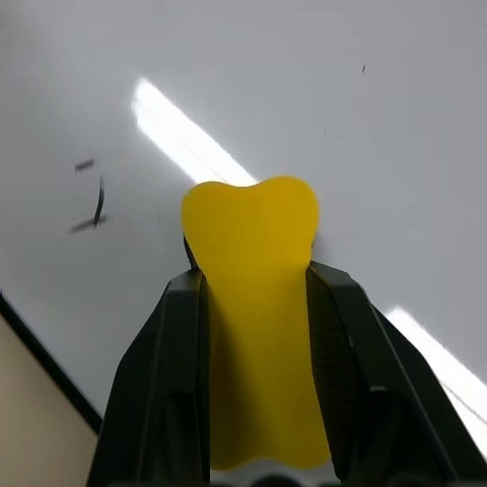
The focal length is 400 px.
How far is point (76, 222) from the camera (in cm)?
13.7
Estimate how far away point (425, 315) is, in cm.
12.5
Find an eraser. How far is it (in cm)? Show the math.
Pixel: (252, 305)
Opposite edges: (248, 186), (261, 457)
Apparent size = sqrt((261 - 248)^2 + (457 - 186)^2) = 271 px
Physical size: about 6.3 cm
Distance = focal length * physical size / apparent size = 400 * 6.3 / 271 = 9.3 cm
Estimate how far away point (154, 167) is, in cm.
13.9
